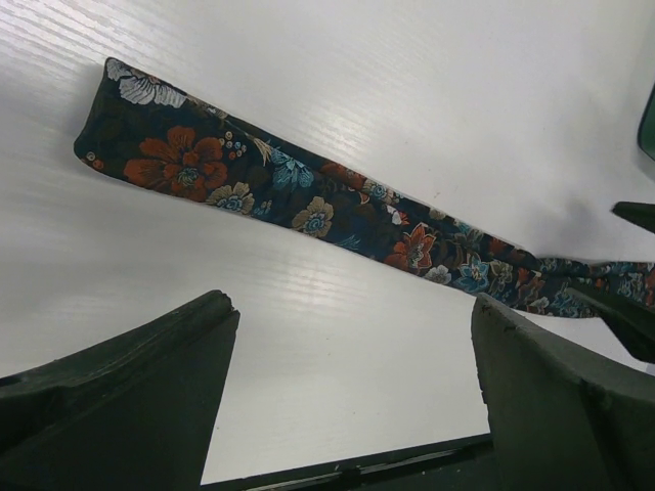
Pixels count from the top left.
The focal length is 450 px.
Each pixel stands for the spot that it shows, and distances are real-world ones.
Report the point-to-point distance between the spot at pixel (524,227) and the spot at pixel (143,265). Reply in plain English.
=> A straight line from the spot at pixel (524,227) to the spot at pixel (143,265) would be 11.4 inches long.
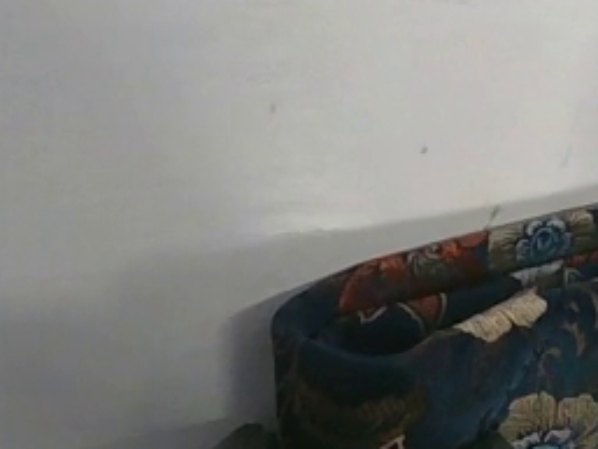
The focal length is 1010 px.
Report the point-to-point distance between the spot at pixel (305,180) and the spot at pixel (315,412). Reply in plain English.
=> A straight line from the spot at pixel (305,180) to the spot at pixel (315,412) would be 1.4 inches long.
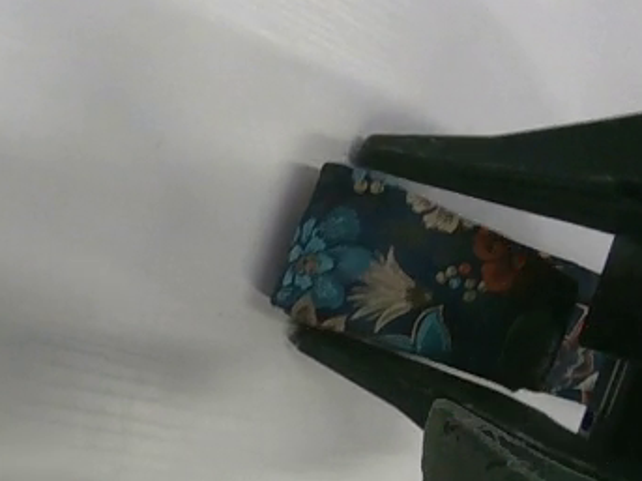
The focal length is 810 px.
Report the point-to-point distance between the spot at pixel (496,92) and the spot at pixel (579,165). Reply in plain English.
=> A straight line from the spot at pixel (496,92) to the spot at pixel (579,165) would be 3.4 inches long.
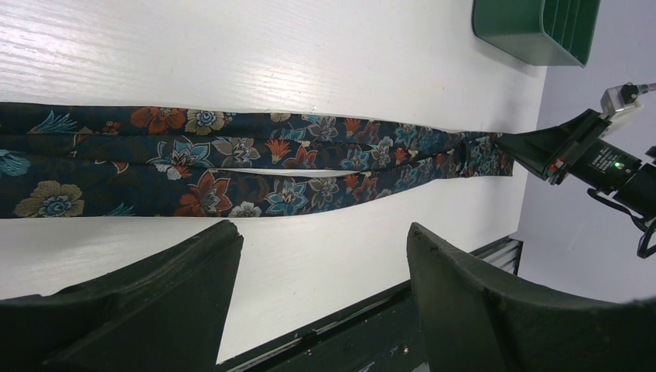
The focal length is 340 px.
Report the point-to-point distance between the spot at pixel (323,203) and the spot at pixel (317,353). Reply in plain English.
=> A straight line from the spot at pixel (323,203) to the spot at pixel (317,353) would be 6.1 inches long.
